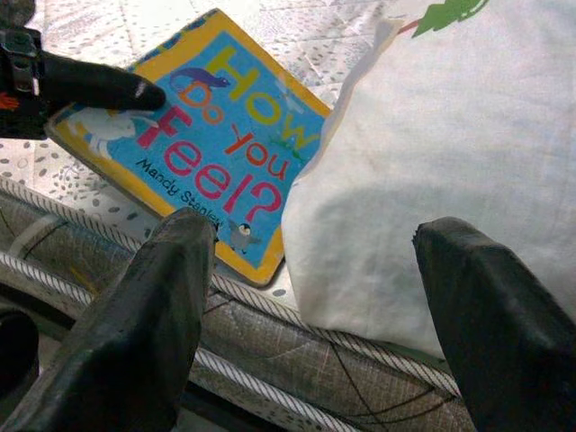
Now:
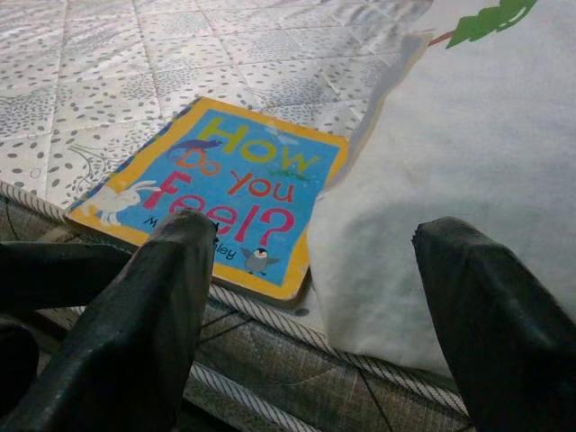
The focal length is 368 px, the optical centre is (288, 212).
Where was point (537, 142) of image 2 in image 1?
[485, 131]
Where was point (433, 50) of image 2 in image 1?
[400, 39]
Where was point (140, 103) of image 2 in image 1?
hidden
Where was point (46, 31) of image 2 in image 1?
hidden
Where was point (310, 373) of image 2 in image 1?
[287, 347]
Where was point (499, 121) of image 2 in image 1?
[453, 111]
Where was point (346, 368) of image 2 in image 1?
[319, 342]
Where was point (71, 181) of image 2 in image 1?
[58, 170]
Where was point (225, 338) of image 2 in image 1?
[209, 317]
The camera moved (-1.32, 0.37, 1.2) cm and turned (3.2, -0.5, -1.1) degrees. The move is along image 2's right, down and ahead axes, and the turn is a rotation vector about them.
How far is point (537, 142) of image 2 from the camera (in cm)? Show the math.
Same point in image 1: (485, 131)
Lens distortion: small
Corrected for the turn = (485, 131) rotated by (-3.2, 0.5, 1.1) degrees = (488, 156)
Shift in x = 488 - 537 = -49 px
Pixels from centre = 488 - 288 = 200 px
Depth = (focal length * move right - pixels from centre * move ahead) / shift = (368 * (-1.32) - 200 * 1.2) / (-49) = (-485.76 - 240) / (-49) = -725.76 / (-49) = 14.8 cm
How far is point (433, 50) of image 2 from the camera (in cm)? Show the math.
Same point in image 1: (400, 39)
Lens distortion: small
Corrected for the turn = (400, 39) rotated by (-3.2, 0.5, 1.1) degrees = (404, 65)
Shift in x = 404 - 433 = -29 px
Pixels from centre = 404 - 288 = 116 px
Depth = (focal length * move right - pixels from centre * move ahead) / shift = (368 * (-1.32) - 116 * 1.2) / (-29) = (-485.76 - 139.2) / (-29) = -624.96 / (-29) = 21.6 cm
